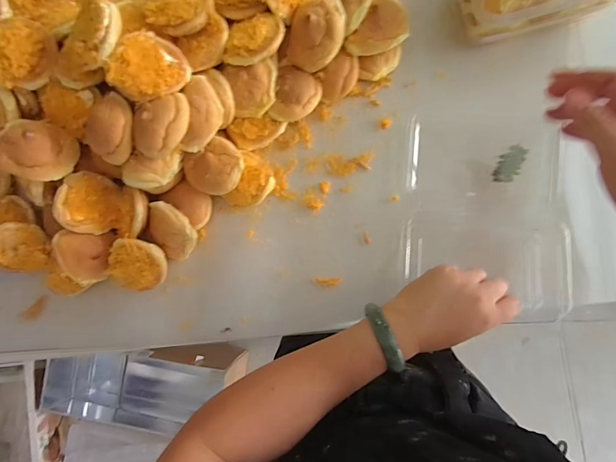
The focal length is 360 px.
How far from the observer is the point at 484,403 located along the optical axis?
385mm

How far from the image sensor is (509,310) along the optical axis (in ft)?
1.189

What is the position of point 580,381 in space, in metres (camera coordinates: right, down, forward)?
(0.950, 0.526, 1.274)

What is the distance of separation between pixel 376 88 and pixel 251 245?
26.4cm

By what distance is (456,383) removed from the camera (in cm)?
37.4

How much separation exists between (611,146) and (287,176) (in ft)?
1.086

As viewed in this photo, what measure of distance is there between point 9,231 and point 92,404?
4.455 ft

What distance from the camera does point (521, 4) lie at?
36.8 centimetres

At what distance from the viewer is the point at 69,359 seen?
4.693 ft

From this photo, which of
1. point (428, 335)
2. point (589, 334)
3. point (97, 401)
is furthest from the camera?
point (97, 401)

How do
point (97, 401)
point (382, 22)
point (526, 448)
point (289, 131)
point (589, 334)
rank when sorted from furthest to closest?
point (97, 401) > point (589, 334) > point (289, 131) > point (382, 22) > point (526, 448)

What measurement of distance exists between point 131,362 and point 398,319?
1.506 metres

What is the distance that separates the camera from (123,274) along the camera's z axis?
468 millimetres

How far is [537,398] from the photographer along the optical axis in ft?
4.147

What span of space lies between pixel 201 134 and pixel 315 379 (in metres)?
0.301

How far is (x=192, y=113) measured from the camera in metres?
0.418

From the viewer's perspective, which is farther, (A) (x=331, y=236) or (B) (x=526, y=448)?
(A) (x=331, y=236)

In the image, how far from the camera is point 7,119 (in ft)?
1.492

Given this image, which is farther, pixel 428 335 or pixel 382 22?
pixel 382 22

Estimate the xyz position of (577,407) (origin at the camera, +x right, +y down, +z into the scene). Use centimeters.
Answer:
(94.7, 62.0, 128.1)

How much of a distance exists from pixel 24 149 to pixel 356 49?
1.340ft

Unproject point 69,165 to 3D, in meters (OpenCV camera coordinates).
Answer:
(-0.298, -0.082, 0.449)

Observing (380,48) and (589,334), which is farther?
(589,334)
